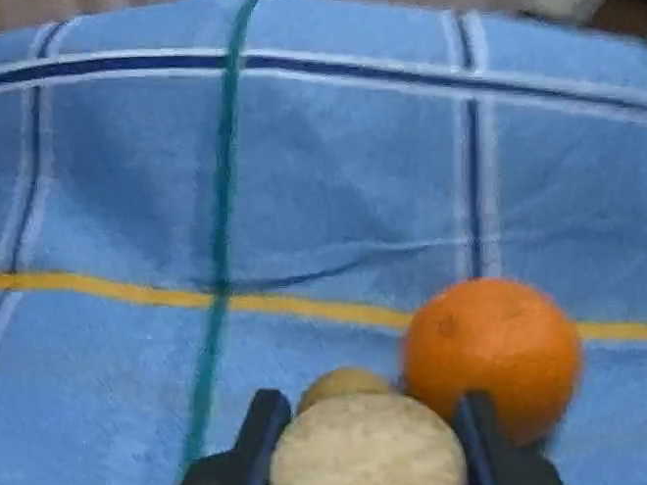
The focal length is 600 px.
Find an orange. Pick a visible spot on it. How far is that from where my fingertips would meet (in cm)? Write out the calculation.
Where the fingertips would meet: pixel (369, 412), depth ≈ 13.1 cm
Orange: pixel (492, 357), depth ≈ 13.7 cm
Forward = object depth - fingertip depth = 13.7 - 13.1 = 0.6 cm
Right of the fingertips ≈ 2.9 cm
Down from the fingertips ≈ -1.1 cm
Straight-line distance = sqrt(forward^2 + right^2 + down^2) = sqrt(0.6^2 + 2.9^2 + (-1.1)^2) = 3.2 cm
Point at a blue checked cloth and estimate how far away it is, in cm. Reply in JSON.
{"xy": [350, 175], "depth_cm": 18.6}
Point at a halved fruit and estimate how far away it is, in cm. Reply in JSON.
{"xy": [370, 484], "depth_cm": 9.5}
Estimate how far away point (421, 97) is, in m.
0.190
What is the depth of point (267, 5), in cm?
20.8
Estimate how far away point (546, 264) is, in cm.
18.7
